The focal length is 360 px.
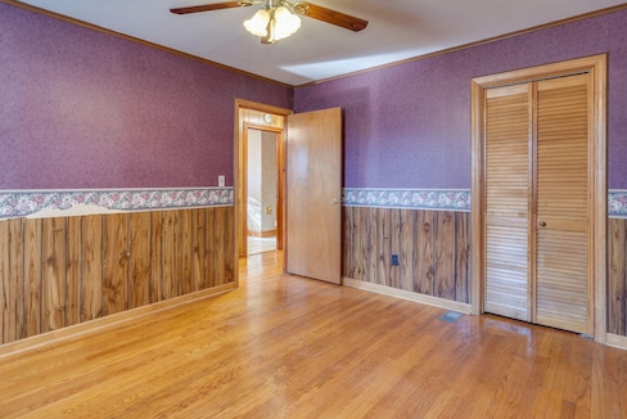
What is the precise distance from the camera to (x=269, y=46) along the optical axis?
3.10 metres

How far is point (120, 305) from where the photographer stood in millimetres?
2935

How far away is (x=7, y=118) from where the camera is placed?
2.28 metres

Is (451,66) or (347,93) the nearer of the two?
(451,66)

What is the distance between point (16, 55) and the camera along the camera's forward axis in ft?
7.51

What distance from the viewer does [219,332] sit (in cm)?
275

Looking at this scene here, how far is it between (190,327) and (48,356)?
0.92 metres

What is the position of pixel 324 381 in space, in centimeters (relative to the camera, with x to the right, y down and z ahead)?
(6, 98, 212)

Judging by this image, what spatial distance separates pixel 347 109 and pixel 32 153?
9.61 ft

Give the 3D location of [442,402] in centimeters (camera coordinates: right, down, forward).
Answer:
(67, 100, 196)

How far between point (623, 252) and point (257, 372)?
2578 millimetres

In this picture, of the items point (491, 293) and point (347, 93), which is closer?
point (491, 293)

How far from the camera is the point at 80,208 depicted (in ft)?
8.76

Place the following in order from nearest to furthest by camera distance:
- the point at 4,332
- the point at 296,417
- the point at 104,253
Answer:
the point at 296,417, the point at 4,332, the point at 104,253

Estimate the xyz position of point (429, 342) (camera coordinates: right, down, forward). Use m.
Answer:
(0.82, 0.94, 2.65)

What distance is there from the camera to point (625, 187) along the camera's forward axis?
253 cm

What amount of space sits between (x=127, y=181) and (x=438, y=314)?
9.49 feet

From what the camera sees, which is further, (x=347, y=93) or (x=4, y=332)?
(x=347, y=93)

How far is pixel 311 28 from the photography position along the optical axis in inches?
107

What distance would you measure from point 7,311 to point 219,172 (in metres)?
1.98

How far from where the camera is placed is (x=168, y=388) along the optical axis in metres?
2.01

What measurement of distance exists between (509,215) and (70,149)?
352 centimetres

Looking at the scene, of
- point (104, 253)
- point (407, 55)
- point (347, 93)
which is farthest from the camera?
point (347, 93)
